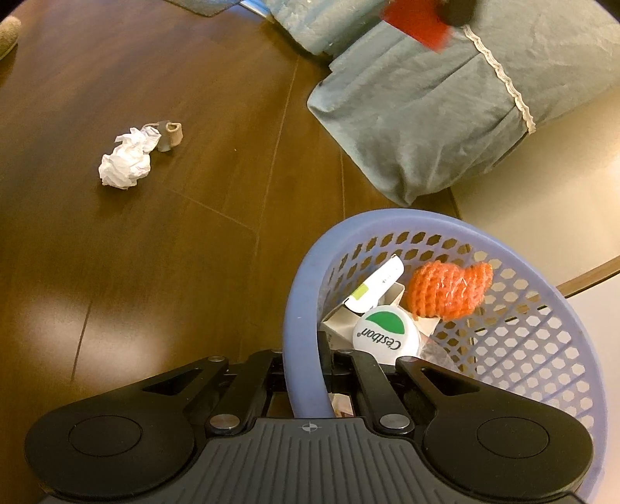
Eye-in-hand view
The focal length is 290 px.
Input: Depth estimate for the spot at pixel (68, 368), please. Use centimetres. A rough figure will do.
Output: Close to 16 cm.
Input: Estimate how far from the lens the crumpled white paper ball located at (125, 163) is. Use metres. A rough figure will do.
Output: About 0.23 m.
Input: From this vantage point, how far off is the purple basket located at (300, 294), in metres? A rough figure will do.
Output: 0.11 m or so.
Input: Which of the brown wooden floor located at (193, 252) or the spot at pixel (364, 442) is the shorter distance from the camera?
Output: I'd say the spot at pixel (364, 442).
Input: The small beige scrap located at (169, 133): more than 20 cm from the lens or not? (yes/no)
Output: yes
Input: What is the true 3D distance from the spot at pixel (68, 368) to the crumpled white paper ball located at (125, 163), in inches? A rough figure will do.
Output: Roughly 8 in.
